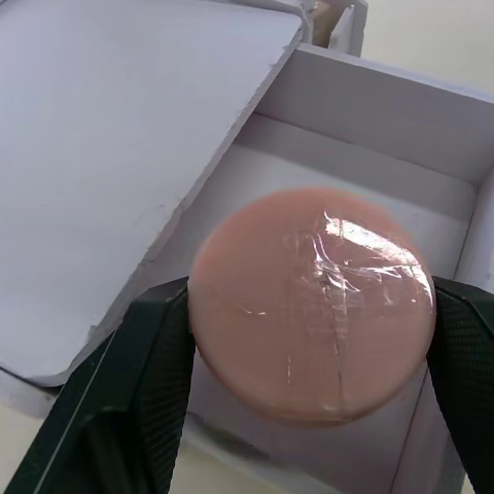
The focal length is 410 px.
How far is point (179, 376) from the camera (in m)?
0.079
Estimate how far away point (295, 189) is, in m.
0.094
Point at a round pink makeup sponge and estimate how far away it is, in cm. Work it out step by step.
Location: (312, 293)
Edges: (226, 220), (396, 390)
Span in the image = √((396 − 226)² + (390 − 220)²) = 240 px
Real span ≈ 4.9 cm
Distance = focal length × real span / span in the image = 410 × 4.9 / 240 = 8.4 cm
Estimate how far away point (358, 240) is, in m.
0.086
